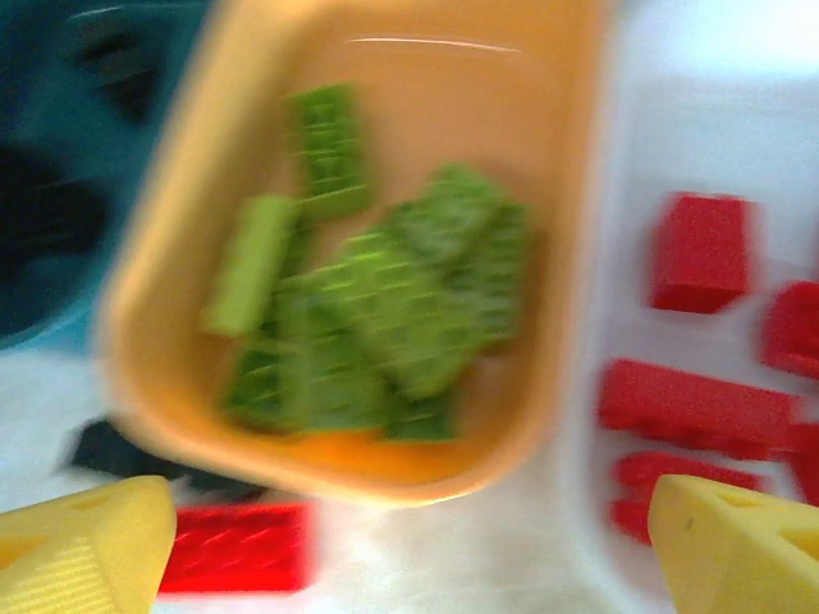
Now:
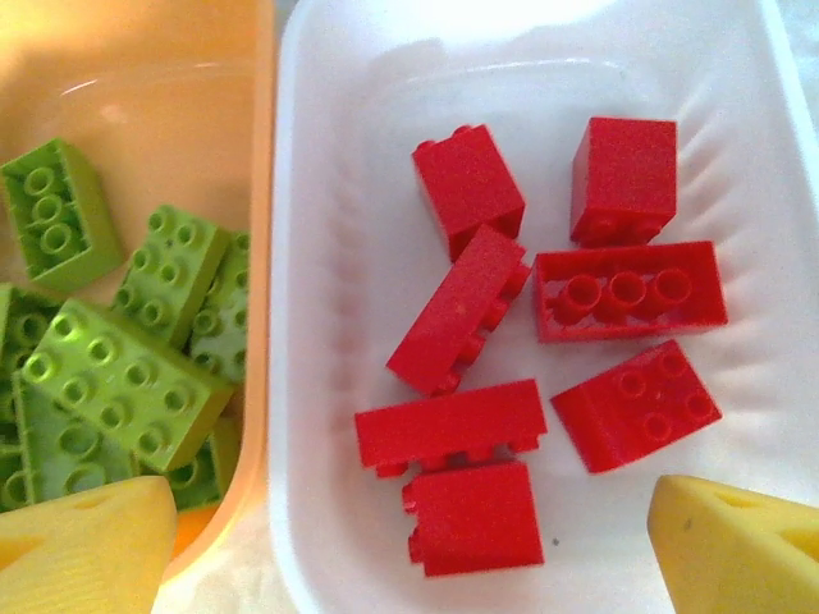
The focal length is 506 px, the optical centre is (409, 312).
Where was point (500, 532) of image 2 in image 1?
hidden
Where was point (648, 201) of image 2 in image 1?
out of view
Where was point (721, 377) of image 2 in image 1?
out of view
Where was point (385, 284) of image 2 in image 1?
[621, 283]
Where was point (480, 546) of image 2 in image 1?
hidden
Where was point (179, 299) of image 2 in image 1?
[452, 249]
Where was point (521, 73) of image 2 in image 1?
[794, 116]
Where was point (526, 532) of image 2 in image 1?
hidden
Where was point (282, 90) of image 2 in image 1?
[615, 84]
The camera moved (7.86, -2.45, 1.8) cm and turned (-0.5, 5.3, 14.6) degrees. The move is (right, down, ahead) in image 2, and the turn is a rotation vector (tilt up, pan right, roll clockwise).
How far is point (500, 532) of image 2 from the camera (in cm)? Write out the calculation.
Same point in image 1: hidden, so can't triangulate
Depth ≈ 15.9 cm
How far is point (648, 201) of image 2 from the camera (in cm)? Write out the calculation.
Same point in image 1: out of view, so can't triangulate
Depth ≈ 18.0 cm
